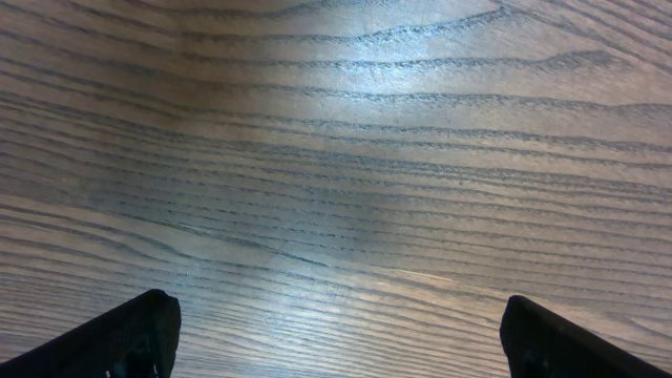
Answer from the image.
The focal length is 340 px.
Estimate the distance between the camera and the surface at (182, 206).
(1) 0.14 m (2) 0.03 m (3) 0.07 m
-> (1)
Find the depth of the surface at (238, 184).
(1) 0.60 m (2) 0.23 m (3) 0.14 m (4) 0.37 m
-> (3)
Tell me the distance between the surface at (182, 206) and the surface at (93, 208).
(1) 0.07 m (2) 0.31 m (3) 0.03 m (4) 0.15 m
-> (3)
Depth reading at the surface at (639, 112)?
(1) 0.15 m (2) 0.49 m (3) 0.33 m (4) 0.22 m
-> (1)
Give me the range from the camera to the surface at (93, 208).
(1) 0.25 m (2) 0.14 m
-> (2)
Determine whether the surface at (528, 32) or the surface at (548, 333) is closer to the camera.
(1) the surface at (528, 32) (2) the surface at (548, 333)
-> (2)
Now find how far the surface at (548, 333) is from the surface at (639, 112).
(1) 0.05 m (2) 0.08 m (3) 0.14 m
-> (3)
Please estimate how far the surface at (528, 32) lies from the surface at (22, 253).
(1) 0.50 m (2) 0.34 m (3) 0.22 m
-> (3)
